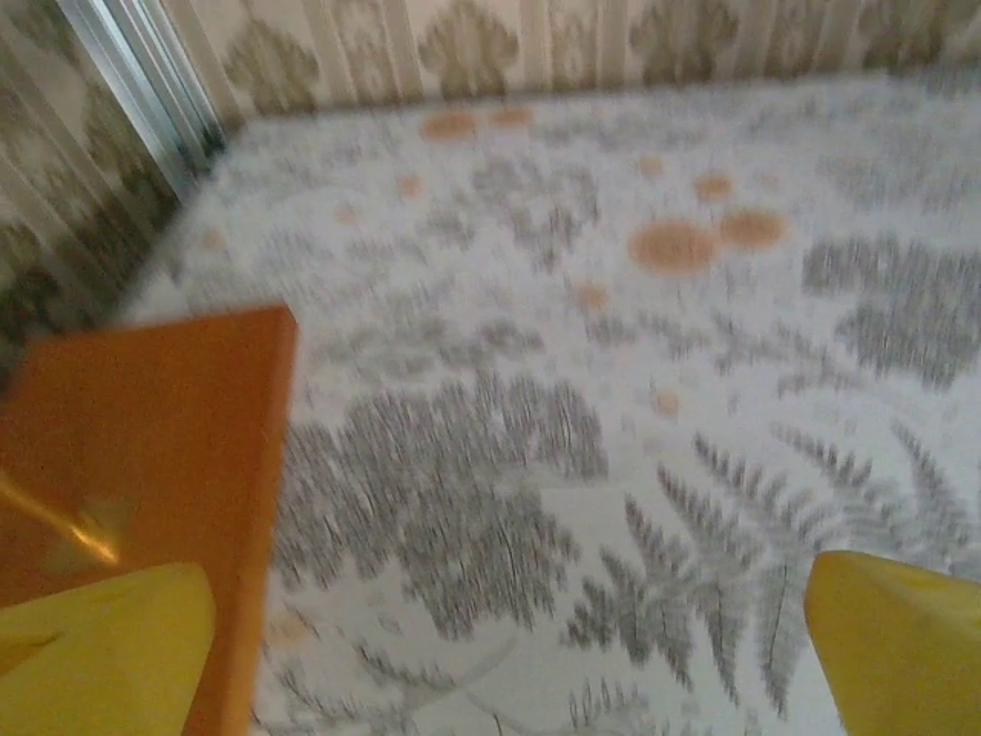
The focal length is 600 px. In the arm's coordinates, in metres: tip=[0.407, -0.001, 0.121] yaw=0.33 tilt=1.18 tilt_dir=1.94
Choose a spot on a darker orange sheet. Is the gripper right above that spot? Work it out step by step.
Darker orange sheet: pixel (140, 442)
Spot straight below the gripper: (543, 726)
Offset right in the image ≈ -0.157 m
Offset up in the image ≈ 0.102 m
Image right, in the arm's axes = (cos(yaw), sin(yaw)) = (cos(0.33), sin(0.33)) = (0.946, 0.324)
Image up, in the arm's axes = (-sin(yaw), cos(yaw)) = (-0.324, 0.946)
Move = offset right × image right + offset up × image up = -0.157 × (0.946, 0.324) + 0.102 × (-0.324, 0.946) = (-0.182, 0.046) m
Goal = tip + move = (0.407, -0.001) + (-0.182, 0.046) = (0.225, 0.045) m
Distance to move = √((-0.182)² + 0.046²) = 0.188 m
Lined up (within 0.02 m)? 0.188 ≥ 0.02, so no
